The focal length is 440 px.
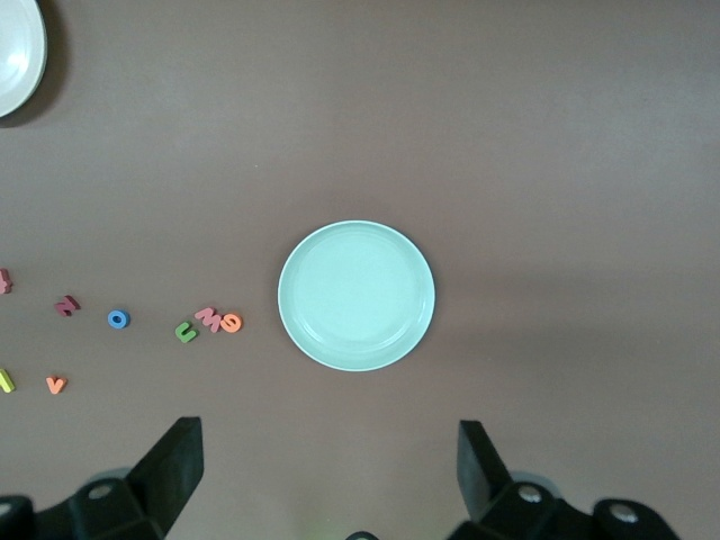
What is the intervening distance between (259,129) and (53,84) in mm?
254

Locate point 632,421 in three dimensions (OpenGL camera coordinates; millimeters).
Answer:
(379, -210, -606)

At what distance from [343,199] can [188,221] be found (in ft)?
0.660

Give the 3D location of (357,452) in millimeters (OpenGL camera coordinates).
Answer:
(-8, -262, -628)

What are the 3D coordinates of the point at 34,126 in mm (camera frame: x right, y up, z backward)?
(-406, 179, -532)

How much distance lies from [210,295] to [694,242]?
63.2 centimetres

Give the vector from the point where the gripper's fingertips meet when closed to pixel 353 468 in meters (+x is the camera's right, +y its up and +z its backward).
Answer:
(-0.002, -0.228, -0.470)

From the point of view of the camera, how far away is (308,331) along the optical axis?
0.577 metres

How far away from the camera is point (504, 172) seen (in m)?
0.537

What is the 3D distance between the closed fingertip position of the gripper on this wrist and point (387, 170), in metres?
0.421

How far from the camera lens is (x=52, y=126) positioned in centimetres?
53.2

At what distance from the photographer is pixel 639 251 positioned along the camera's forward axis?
55.6cm

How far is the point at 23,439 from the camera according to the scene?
0.629m

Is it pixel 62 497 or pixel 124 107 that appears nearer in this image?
pixel 124 107

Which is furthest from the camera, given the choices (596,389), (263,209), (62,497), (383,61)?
(62,497)

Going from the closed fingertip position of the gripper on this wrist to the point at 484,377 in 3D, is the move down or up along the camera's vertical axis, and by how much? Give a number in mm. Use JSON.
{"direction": "down", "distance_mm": 85}

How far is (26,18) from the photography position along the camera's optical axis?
499 mm

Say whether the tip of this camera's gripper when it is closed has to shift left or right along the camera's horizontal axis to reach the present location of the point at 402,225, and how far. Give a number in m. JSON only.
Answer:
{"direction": "right", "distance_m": 0.061}

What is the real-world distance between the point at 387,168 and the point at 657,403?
49.4 cm

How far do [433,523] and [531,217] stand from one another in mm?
473

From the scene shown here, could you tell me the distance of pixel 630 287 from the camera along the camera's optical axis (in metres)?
0.566

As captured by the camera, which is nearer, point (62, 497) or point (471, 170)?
point (471, 170)

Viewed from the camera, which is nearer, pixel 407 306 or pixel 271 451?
pixel 407 306

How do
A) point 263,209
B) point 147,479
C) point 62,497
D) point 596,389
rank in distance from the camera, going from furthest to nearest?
1. point 62,497
2. point 596,389
3. point 263,209
4. point 147,479

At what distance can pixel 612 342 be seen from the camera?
58.2 centimetres

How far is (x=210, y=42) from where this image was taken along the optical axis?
50.9 cm

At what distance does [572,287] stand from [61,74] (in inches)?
27.12
